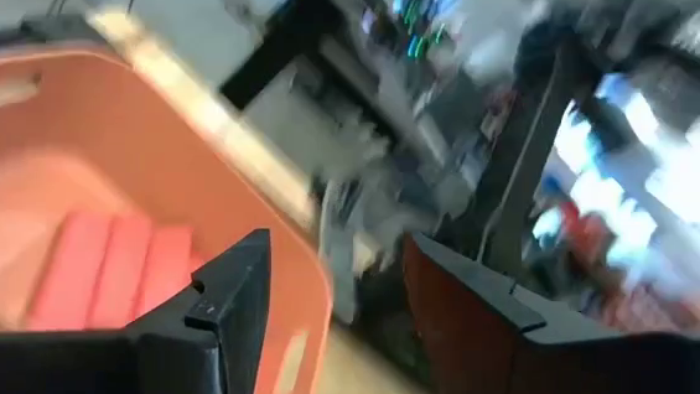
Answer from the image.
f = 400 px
The gap from the gripper tips to the orange tray at x=93, y=166 is around 21.4cm.
